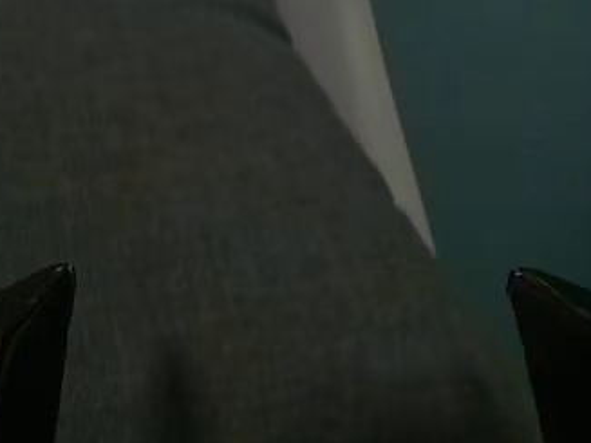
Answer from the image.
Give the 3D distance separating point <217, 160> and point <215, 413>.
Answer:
2.8 in
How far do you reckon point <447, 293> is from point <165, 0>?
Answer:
5.8 in
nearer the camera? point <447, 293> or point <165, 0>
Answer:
point <447, 293>
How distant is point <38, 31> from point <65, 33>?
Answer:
0.4 in
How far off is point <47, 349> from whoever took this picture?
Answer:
3.8 in
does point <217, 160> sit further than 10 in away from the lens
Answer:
no
